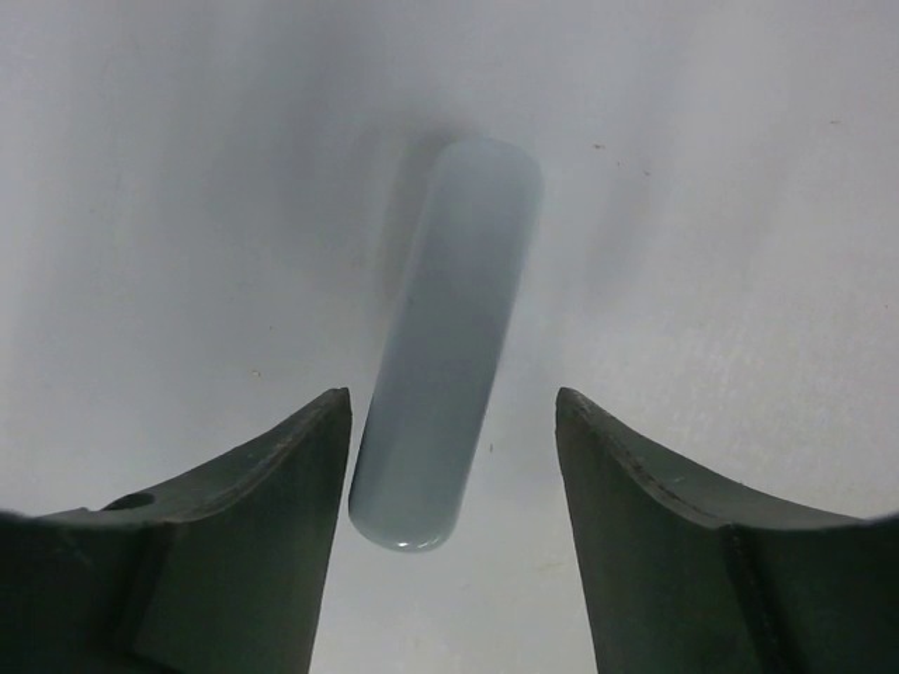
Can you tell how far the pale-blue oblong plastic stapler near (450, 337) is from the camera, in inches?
5.6 inches
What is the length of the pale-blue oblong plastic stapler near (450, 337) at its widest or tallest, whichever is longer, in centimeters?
11.6 centimeters
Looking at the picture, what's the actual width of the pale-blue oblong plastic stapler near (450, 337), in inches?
1.2 inches
